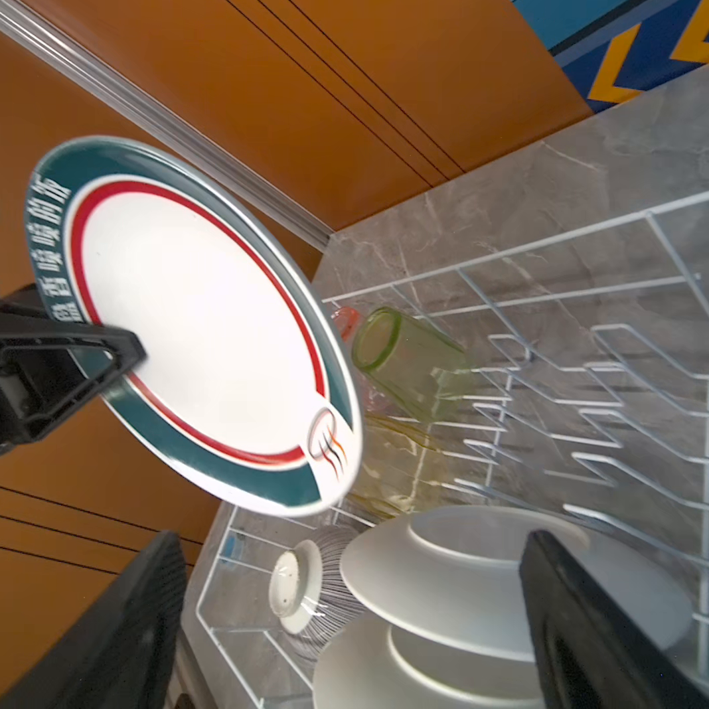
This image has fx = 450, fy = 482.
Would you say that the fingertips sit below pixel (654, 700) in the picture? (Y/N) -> N.
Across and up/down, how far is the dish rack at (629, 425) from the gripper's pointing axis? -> Go 19.4 centimeters right and 13.1 centimeters down.
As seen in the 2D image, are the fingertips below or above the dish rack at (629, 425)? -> In the 2D image, the fingertips are below the dish rack at (629, 425).
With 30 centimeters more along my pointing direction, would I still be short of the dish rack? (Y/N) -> N
